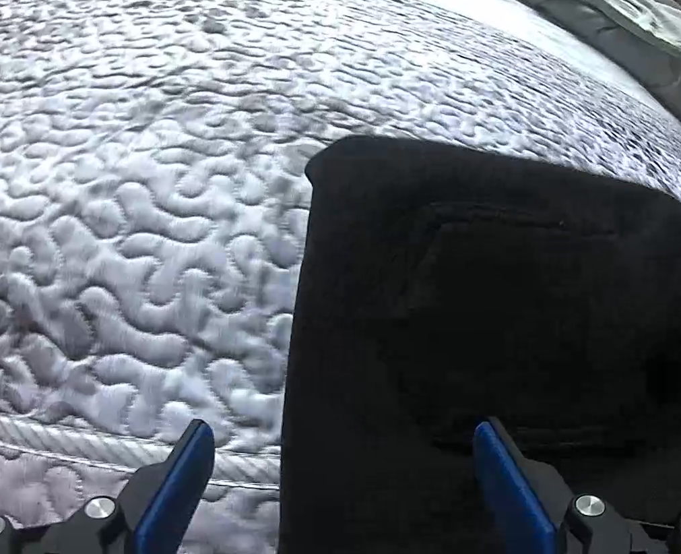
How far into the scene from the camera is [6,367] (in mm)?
151

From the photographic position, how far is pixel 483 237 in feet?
0.484

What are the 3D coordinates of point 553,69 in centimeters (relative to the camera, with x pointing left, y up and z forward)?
(-33.9, 34.3, 54.3)

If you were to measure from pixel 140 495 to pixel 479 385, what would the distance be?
0.111 m

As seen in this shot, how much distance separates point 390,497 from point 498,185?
0.124m

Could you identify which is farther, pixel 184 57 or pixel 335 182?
pixel 184 57

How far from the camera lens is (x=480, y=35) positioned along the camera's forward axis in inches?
20.56

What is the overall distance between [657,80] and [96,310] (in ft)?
3.655

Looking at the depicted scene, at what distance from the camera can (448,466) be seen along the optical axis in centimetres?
12.4

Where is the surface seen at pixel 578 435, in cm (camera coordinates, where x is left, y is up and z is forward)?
(-9.1, -5.9, 13.1)

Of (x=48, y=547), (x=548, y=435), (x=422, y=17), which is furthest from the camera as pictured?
(x=422, y=17)

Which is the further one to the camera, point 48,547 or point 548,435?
point 548,435

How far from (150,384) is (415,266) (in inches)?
5.11

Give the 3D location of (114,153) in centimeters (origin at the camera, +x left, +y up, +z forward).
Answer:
(14.0, 7.9, 22.2)

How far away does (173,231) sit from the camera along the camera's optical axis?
207mm

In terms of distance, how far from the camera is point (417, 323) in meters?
0.141

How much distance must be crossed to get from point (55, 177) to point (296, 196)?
151 mm

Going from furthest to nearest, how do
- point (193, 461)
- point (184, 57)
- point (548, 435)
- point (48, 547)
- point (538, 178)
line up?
point (184, 57) → point (538, 178) → point (548, 435) → point (193, 461) → point (48, 547)

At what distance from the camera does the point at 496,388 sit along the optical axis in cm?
13.4

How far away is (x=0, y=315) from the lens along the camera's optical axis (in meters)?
0.158

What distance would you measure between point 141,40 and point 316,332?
1.061 ft

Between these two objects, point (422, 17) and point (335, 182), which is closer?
point (335, 182)

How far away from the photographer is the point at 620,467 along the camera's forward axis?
125mm
